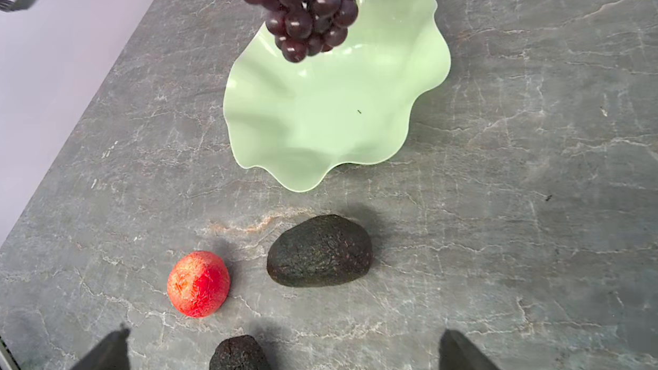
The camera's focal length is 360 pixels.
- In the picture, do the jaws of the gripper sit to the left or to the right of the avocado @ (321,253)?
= left
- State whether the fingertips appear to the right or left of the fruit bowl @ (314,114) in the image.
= left
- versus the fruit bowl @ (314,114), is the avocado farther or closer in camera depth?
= closer
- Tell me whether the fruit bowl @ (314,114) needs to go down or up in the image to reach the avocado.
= down
